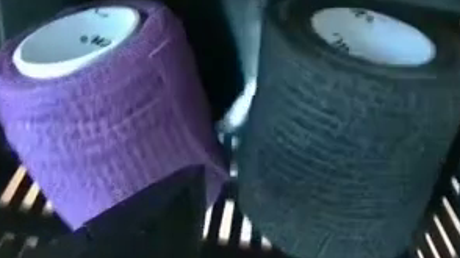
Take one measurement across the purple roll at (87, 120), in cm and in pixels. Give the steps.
True size ≈ 4.5 cm
Opposite edges: (8, 143), (201, 88)
Size in pixels = √((201 − 8)² + (143 − 88)²) = 201 px
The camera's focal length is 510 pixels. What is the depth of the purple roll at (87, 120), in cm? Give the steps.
Distance = focal length × true size ÷ size in pixels = 510 × 4.5 ÷ 201 = 11.4 cm
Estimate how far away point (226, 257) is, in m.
0.155
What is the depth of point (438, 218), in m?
0.140
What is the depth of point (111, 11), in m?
0.128
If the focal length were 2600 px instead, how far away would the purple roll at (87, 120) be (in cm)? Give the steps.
Distance = focal length × true size ÷ size in pixels = 2600 × 4.5 ÷ 201 = 58.2 cm
